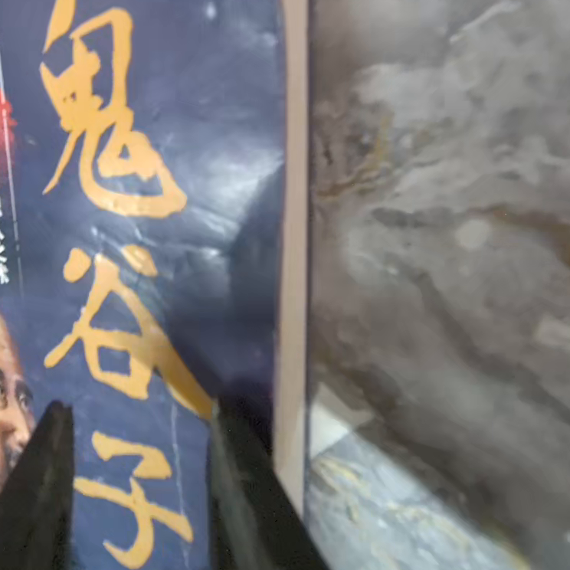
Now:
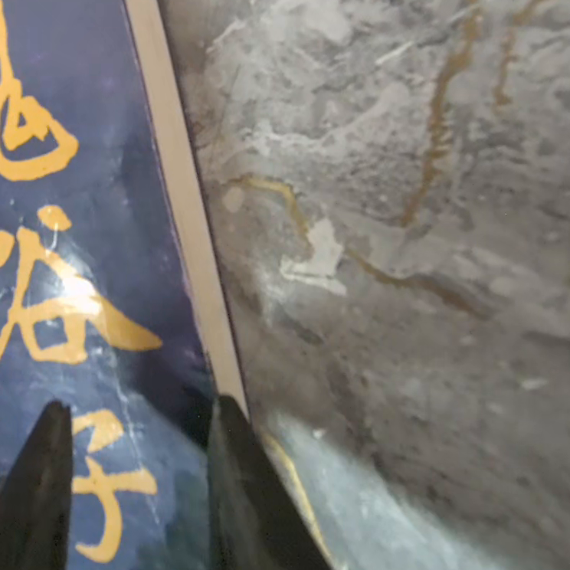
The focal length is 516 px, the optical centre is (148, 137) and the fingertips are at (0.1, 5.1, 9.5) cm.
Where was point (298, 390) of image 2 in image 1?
[548, 481]
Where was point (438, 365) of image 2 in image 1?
out of view
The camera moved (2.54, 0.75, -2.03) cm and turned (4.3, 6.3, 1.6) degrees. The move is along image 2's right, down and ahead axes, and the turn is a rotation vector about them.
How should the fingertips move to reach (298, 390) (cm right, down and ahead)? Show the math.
Same point in image 1: (548, 481)
Lens distortion: small
With the camera's turn undone = (548, 481) rotated by (-4.3, -6.3, -1.6) degrees = (491, 500)
Parallax in x = 491 - 298 = 193 px
Pixels from centre = 491 - 148 = 343 px
Depth = (focal length * move right - pixels from centre * move ahead) / parallax = (516 * 2.54 - 343 * (-2.03)) / 193 = (1310.64 - (-696.29)) / 193 = 2006.93 / 193 = 10.4 cm
Right of the camera ≈ 3.0 cm
Down from the camera ≈ 4.8 cm
From the fingertips = (right, down, depth) - fingertips = (3.0, 4.8, 10.4) - (0.1, 5.1, 9.5) = (2.9, -0.3, 0.9) cm
If I closed now, would that point be between the fingertips? maybe
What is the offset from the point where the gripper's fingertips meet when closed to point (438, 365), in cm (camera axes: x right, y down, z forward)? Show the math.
Same point in image 1: out of view, so can't triangulate
Depth ≈ 9.1 cm
Right of the camera ≈ 5.2 cm
Down from the camera ≈ 3.8 cm
From the fingertips = (right, down, depth) - fingertips = (5.2, 3.8, 9.1) - (0.1, 5.1, 9.5) = (5.1, -1.3, -0.4) cm
If I closed now, would that point be between the fingertips? no
